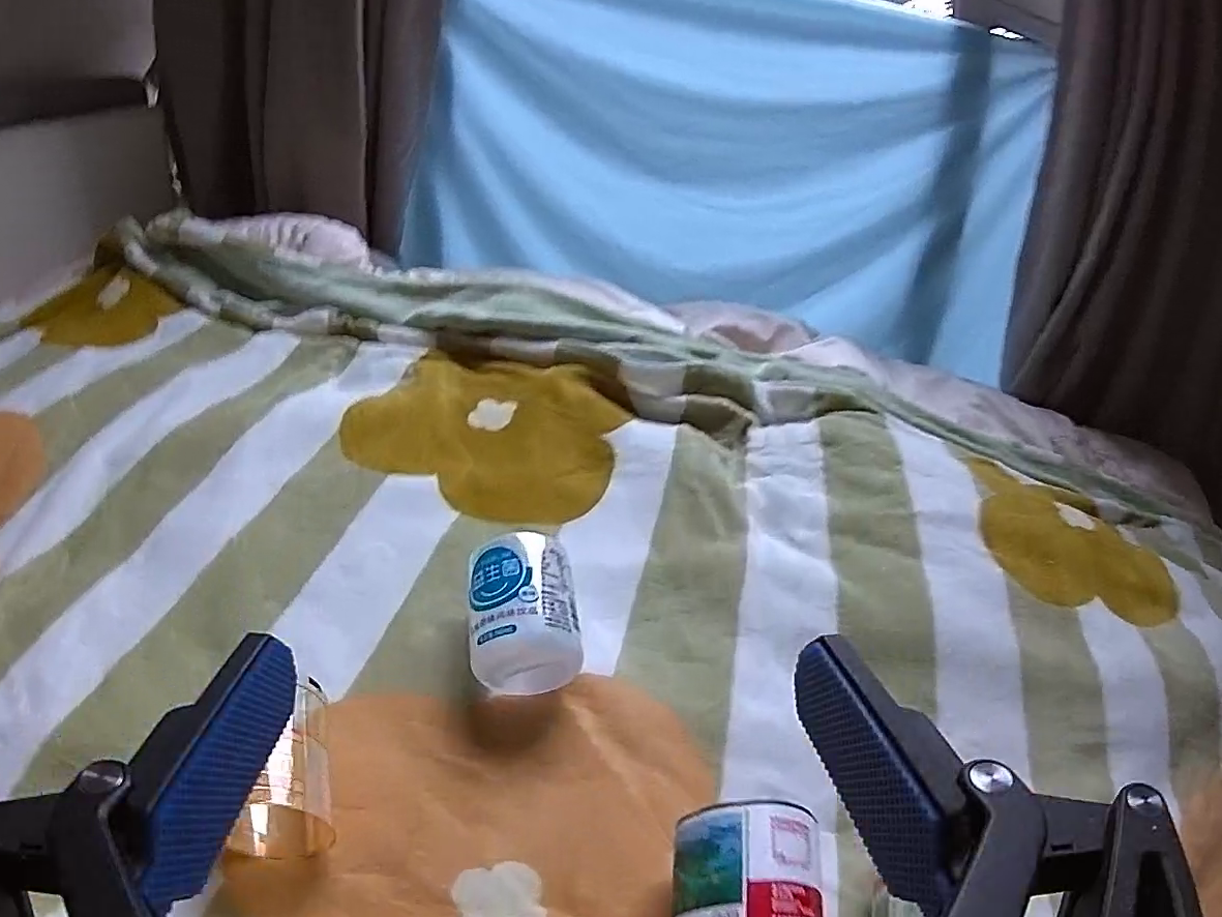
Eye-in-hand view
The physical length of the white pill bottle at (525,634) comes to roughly 92 mm.
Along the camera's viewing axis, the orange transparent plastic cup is 239 mm out.
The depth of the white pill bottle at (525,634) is 314 mm.
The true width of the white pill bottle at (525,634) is 58 mm.
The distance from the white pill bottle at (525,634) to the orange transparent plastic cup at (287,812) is 147 mm.
